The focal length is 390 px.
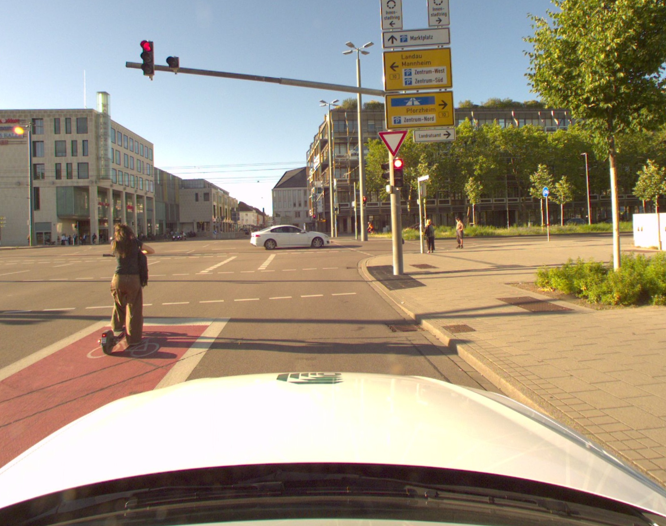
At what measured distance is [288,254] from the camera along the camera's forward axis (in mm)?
19669

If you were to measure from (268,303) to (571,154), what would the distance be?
70.2 meters

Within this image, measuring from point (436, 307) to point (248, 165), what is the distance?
95.5 feet

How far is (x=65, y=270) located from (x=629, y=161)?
74.3 meters

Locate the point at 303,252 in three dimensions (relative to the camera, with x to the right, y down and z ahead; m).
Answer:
(-1.55, -0.56, 20.53)

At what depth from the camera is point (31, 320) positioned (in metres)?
6.29

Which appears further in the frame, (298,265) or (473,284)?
(298,265)

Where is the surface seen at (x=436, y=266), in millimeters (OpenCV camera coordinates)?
(3349, 63, 13300)

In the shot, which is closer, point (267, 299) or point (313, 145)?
point (267, 299)

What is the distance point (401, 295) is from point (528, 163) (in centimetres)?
5705

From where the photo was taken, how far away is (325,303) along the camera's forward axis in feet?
25.1

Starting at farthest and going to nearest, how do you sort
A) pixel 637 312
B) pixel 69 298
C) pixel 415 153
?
pixel 415 153
pixel 69 298
pixel 637 312

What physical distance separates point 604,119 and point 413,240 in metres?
21.3

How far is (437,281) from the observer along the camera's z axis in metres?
9.78

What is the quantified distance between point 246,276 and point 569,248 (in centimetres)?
1438

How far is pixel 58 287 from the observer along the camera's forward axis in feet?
31.9

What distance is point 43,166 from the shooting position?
186 feet

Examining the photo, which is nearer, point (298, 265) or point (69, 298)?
point (69, 298)

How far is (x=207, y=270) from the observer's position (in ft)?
43.0

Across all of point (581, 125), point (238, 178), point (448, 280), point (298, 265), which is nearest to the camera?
point (581, 125)

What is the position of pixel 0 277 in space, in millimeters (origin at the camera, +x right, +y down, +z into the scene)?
(-10799, 479, 12164)

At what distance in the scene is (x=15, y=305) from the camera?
756cm

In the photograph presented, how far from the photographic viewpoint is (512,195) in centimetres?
7237
